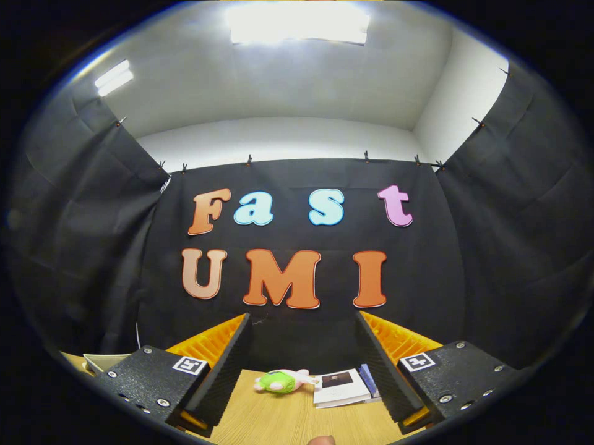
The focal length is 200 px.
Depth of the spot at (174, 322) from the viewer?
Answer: 82.9 cm.
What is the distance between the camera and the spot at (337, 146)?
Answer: 227.9 cm.
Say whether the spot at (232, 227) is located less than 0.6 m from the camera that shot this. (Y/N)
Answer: N.
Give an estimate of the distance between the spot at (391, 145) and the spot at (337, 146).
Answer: 75.7 cm.
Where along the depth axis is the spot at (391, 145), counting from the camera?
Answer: 228.6 cm.
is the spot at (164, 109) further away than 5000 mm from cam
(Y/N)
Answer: N.
